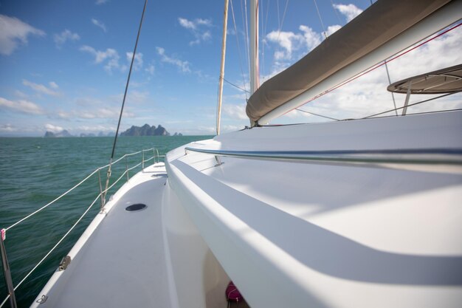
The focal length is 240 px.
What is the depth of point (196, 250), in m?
5.312
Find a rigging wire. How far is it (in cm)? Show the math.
Position in the image: (413, 104)
Endpoints: (361, 118), (461, 91)
Apparent size = √((461 - 361)² + (118 - 91)²) = 104 px
Actual size ≈ 200.0 cm
Depth = focal length · actual size / apparent size = 240 · 200.0 / 104 = 461.5 cm
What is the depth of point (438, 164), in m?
1.931
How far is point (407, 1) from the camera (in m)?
3.760
